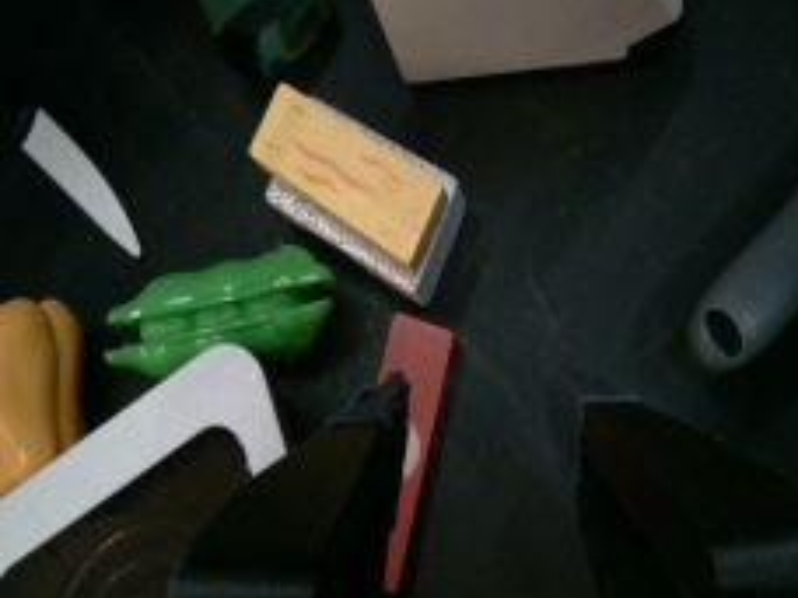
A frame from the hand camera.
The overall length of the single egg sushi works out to 3.2 inches.
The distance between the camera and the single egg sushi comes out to 7.9 inches.
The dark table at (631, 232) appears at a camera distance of 8.1 inches.
